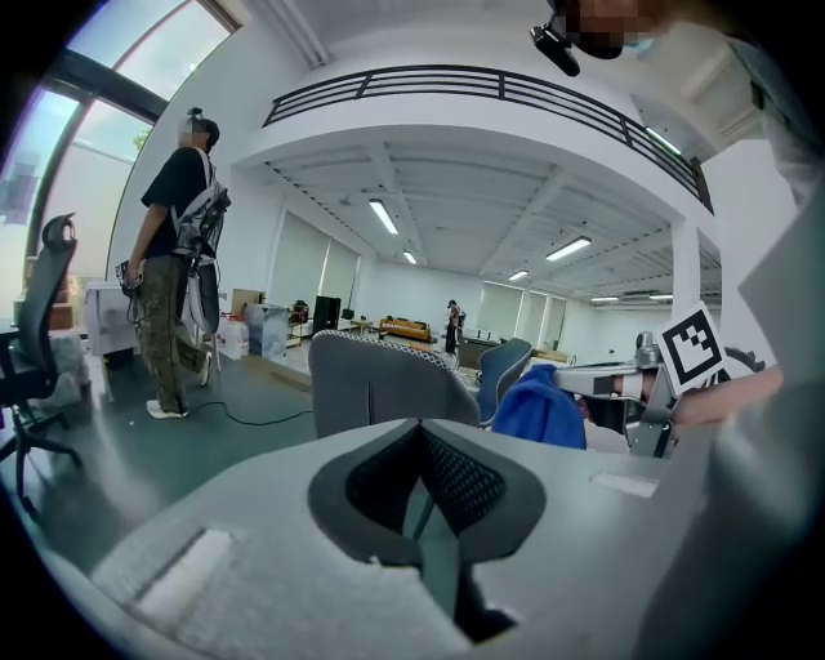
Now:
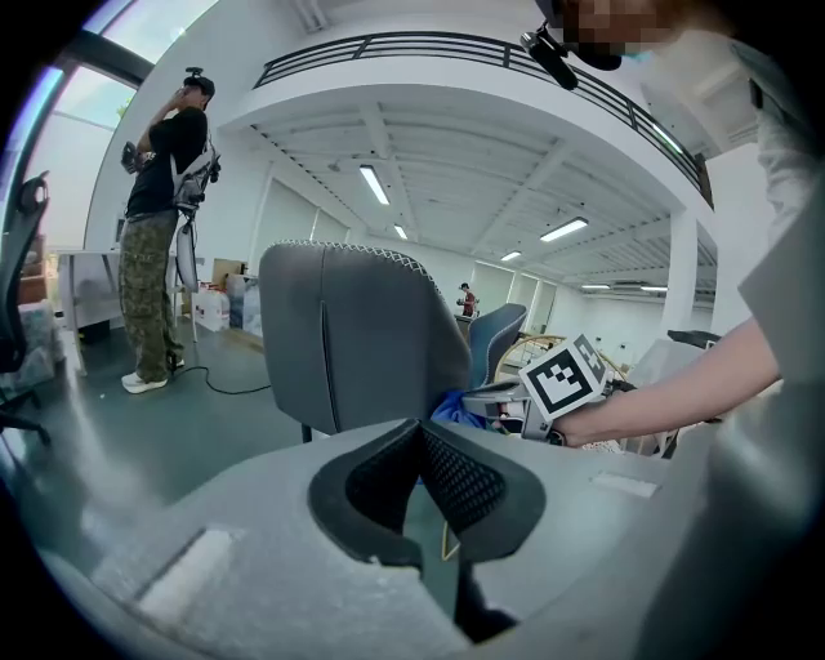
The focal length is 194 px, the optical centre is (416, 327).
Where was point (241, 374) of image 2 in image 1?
[266, 404]
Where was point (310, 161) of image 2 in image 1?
[321, 195]
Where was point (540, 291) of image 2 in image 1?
[550, 307]
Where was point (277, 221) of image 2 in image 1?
[292, 251]
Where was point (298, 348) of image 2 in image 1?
[345, 408]
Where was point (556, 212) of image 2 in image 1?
[559, 232]
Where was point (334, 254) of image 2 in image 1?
[377, 350]
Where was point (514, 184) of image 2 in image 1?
[517, 210]
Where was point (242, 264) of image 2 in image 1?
[260, 294]
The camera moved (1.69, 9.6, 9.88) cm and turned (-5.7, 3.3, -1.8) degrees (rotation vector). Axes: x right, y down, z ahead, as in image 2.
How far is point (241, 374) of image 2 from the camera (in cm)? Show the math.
In image 1: (266, 404)
Lens distortion: too large to triangulate
Depth ≈ 109.3 cm
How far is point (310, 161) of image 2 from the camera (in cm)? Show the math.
In image 1: (321, 195)
Lens distortion: too large to triangulate
Depth ≈ 243.9 cm
